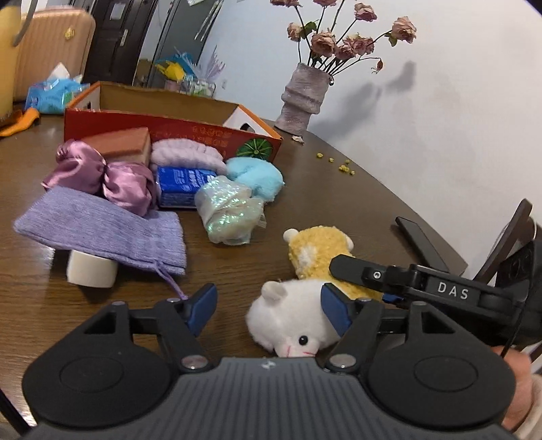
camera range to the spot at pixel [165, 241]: 0.19 metres
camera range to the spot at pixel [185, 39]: 2.29 metres
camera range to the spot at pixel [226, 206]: 0.23 metres
